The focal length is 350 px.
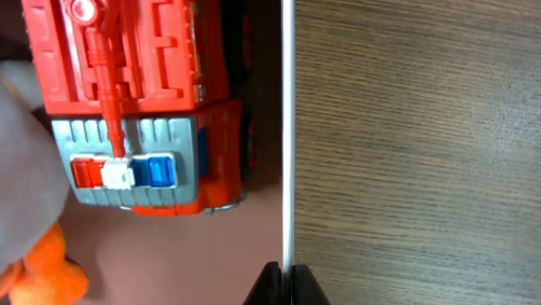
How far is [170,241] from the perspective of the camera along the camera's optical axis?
186mm

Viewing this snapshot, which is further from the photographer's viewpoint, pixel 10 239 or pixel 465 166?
pixel 465 166

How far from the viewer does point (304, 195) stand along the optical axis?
0.587 ft

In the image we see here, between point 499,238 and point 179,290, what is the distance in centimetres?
17.6

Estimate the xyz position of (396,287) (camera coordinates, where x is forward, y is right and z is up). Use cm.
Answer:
(19.1, 7.0, -7.5)

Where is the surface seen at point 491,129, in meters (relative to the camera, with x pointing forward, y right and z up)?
(0.163, 0.108, 0.011)

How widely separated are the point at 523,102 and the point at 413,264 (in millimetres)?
99

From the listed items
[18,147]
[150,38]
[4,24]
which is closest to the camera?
[150,38]

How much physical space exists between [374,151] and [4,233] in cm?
15.5

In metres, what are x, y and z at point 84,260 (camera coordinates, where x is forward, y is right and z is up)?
(0.191, -0.098, -0.057)

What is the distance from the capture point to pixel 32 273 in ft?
0.512

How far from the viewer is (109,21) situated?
92 millimetres

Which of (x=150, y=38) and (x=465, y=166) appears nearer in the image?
(x=150, y=38)

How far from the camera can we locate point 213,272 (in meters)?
0.191

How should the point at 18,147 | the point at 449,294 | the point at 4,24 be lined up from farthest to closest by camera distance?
the point at 449,294
the point at 4,24
the point at 18,147

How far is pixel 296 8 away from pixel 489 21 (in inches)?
3.42

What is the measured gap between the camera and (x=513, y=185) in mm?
170

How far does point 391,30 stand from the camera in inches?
6.05

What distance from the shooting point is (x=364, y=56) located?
0.517 ft

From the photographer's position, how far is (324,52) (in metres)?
0.158

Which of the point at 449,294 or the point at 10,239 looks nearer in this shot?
the point at 10,239

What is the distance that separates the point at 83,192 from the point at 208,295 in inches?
4.50
